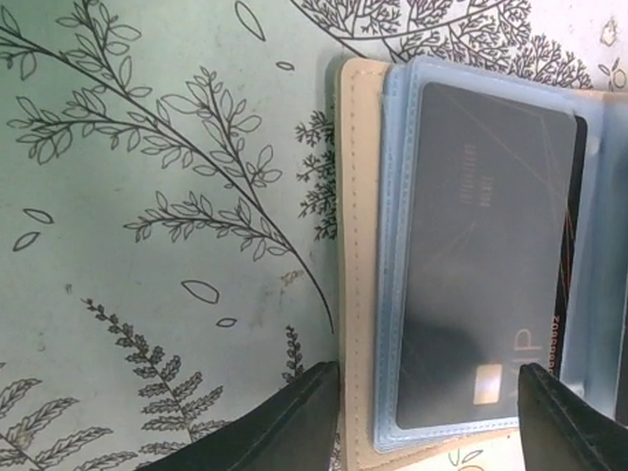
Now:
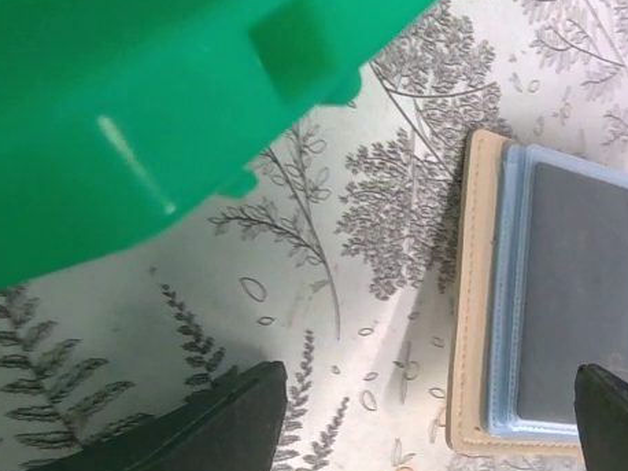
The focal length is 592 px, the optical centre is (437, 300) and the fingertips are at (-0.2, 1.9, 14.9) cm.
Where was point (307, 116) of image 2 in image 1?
[227, 92]
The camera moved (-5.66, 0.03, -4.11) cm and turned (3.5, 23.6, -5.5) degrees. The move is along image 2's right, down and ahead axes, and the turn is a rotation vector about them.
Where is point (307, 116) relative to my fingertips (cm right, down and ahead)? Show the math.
Match in image 1: (227, 92)
Lens distortion: small
With the camera's turn undone = (227, 92) rotated by (-3.5, -23.6, 5.5) degrees = (-78, 44)
Disparity in x = -78 - 307 = -385 px
Pixels from centre = -78 - 437 = -515 px
Depth = (focal length × move right - pixels from centre × move ahead) / disparity = (592 × (-5.66) - (-515) × (-4.11)) / (-385) = (-3350.72 - 2116.65) / (-385) = -5467.37 / (-385) = 14.2 cm
Right of the camera = (x - centre x) × depth / focal length = (307 - 437) × 14.2 / 592 = -3.1 cm
Down from the camera = (y - centre y) × depth / focal length = (116 - 300) × 14.2 / 592 = -4.4 cm
From the fingertips = (right, down, depth) - fingertips = (-3.1, -4.4, 14.2) - (-0.2, 1.9, 14.9) = (-2.9, -6.3, -0.7) cm
Between the fingers? no
